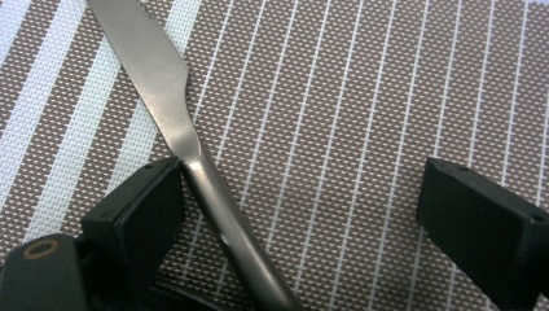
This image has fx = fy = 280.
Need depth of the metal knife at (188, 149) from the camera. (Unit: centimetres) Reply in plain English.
The distance between the lens and the metal knife at (188, 149) is 9.9 cm.
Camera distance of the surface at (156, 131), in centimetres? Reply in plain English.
Looking through the camera, the surface at (156, 131) is about 10.4 cm away.
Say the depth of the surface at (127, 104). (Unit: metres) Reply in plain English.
The surface at (127, 104) appears at a camera distance of 0.106 m.
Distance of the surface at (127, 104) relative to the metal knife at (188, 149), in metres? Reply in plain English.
The estimated distance from the surface at (127, 104) to the metal knife at (188, 149) is 0.031 m.
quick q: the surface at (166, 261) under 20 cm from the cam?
yes
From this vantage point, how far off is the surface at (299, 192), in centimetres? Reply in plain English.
The estimated depth of the surface at (299, 192) from the camera is 10.0 cm.
